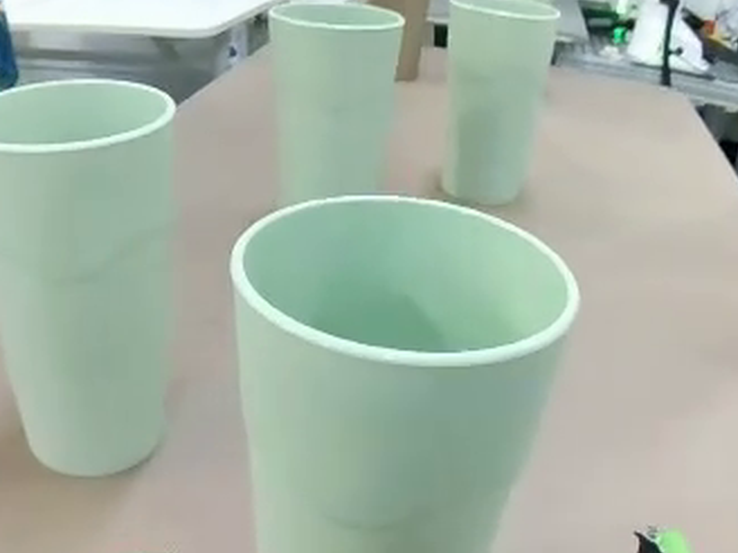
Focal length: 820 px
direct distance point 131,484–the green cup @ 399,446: 8.3 inches
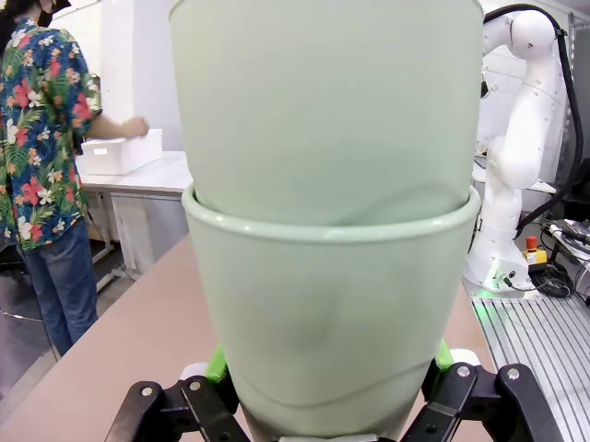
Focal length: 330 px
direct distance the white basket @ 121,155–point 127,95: 25.2 inches
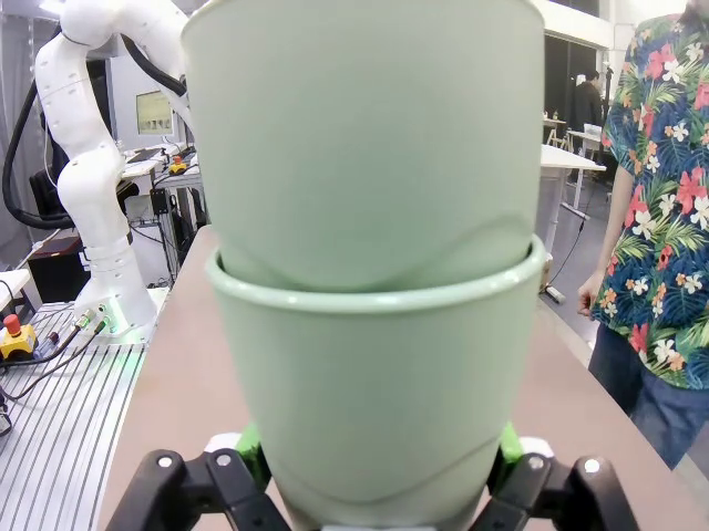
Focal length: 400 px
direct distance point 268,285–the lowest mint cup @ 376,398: 1.1 inches
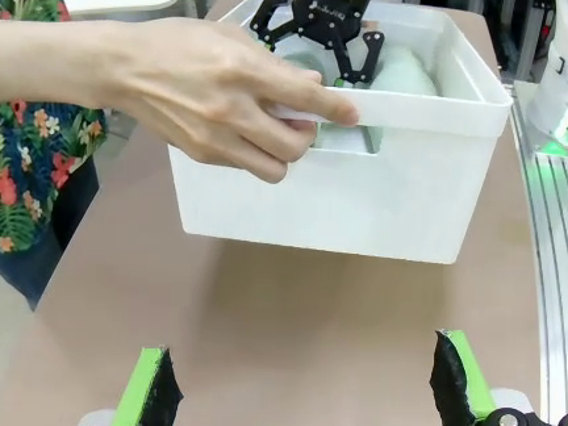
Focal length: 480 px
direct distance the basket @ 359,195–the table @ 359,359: 7.5 inches
